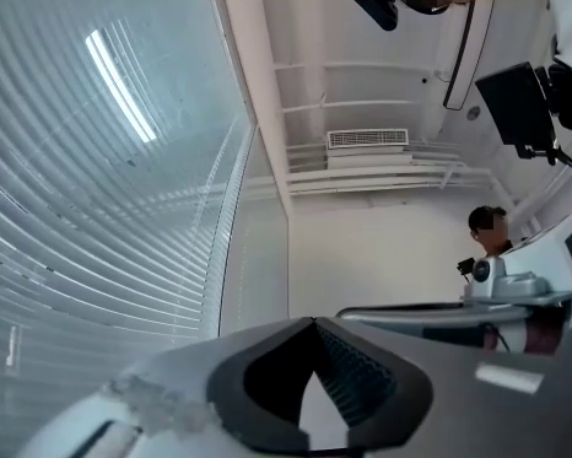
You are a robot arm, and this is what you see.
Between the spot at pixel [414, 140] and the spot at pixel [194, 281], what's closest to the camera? spot at pixel [194, 281]
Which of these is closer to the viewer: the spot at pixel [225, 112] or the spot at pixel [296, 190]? spot at pixel [225, 112]
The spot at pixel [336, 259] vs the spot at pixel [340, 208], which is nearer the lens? spot at pixel [336, 259]
